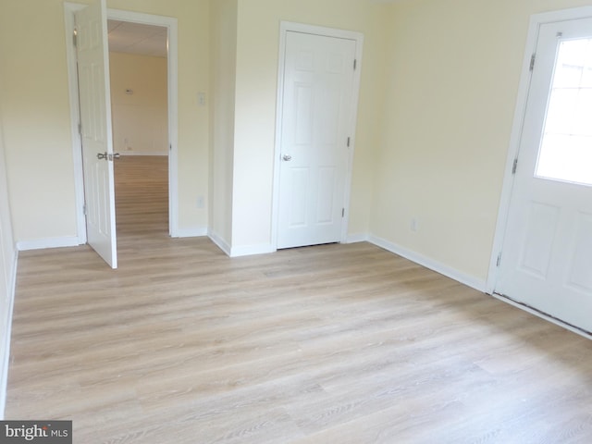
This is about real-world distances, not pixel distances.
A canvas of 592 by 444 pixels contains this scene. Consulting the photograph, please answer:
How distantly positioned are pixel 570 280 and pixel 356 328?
153cm

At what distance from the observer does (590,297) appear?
115 inches

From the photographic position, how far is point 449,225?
3.90 m

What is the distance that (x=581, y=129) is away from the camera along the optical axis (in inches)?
114

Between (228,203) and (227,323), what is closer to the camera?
(227,323)

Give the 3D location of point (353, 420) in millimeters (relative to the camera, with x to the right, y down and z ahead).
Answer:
(268, 919, 2025)

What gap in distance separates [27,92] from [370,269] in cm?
344

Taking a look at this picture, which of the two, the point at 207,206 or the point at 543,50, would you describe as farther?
the point at 207,206

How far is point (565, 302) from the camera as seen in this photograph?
3062mm

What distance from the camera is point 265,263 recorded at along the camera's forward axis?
407cm

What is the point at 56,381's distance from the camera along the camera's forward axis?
86.2 inches

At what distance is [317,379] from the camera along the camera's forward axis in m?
2.33

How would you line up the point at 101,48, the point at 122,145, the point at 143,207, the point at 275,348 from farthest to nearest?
the point at 122,145
the point at 143,207
the point at 101,48
the point at 275,348

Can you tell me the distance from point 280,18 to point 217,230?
2124mm

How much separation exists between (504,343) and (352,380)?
44.4 inches

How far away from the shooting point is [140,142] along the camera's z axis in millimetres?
12031

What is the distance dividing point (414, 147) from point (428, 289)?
1.41m

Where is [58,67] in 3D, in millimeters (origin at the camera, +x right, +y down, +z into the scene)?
(-2110, -1378, 3887)

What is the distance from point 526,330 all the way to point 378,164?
231cm

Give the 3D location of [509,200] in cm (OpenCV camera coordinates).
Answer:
(164, -17, 337)

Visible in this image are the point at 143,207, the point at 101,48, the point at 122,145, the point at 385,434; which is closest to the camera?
the point at 385,434

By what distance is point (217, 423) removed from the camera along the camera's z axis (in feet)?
6.45
